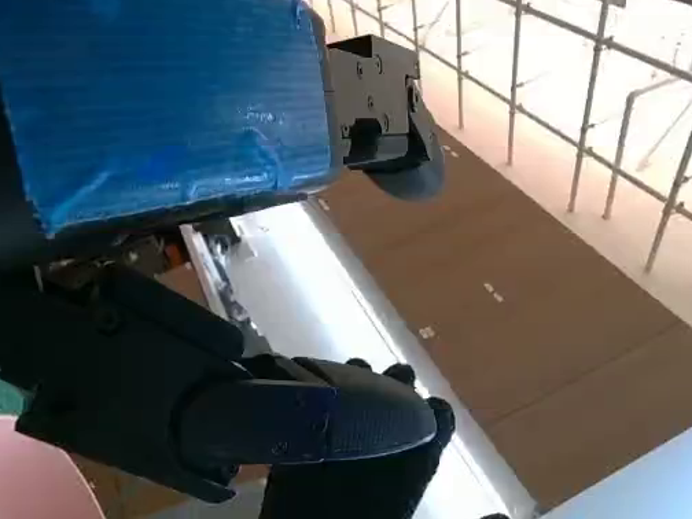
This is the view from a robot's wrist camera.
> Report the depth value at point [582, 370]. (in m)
Approximately 1.920 m.
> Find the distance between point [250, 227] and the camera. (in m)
Looks like 3.336 m.
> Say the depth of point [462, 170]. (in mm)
2862 mm or so.
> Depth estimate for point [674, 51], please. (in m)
Its depth is about 2.474 m.
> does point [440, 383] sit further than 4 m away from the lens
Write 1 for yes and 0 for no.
0
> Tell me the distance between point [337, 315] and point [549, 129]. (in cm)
168.6 cm
